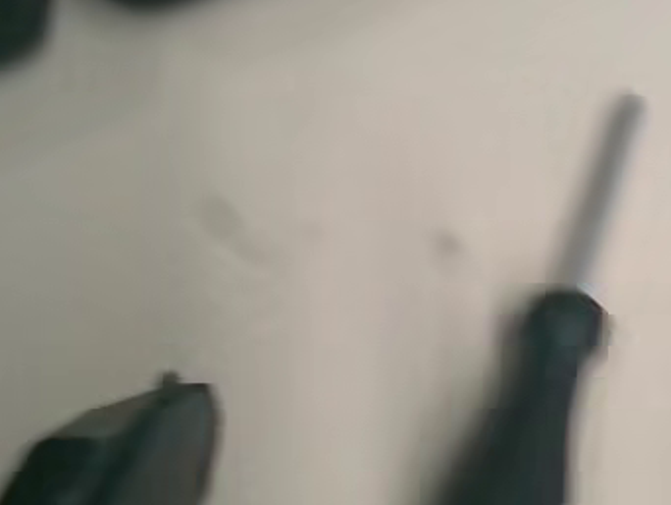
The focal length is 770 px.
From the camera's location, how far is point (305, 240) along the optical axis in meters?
0.189

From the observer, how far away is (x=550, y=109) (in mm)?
216

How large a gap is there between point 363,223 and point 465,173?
3.2 centimetres

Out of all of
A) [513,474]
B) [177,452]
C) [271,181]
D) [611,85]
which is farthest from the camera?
[611,85]

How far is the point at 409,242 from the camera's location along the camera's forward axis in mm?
193

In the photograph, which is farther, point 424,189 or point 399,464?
point 424,189

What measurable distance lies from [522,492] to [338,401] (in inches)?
1.90

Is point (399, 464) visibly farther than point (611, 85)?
No

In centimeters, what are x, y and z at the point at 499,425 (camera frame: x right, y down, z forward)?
(3.4, 3.5, 15.5)

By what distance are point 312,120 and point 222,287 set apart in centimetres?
5.2

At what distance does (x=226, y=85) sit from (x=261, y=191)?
31 millimetres

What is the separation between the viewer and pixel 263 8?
0.216 metres

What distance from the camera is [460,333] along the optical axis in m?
0.184

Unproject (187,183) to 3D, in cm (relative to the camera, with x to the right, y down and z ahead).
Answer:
(-3.5, -1.6, 19.2)

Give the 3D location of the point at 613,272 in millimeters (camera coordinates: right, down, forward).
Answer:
(72, 5, 196)

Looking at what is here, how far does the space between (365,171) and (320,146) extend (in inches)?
0.52

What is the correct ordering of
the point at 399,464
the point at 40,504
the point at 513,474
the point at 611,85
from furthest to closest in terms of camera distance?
the point at 611,85
the point at 399,464
the point at 513,474
the point at 40,504

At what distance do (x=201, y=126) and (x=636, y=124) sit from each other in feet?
0.398

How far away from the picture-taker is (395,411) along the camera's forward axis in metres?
0.174

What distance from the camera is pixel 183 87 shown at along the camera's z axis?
202mm

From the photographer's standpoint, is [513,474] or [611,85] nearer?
[513,474]

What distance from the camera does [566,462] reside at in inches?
6.10

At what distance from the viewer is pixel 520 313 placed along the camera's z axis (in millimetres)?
188
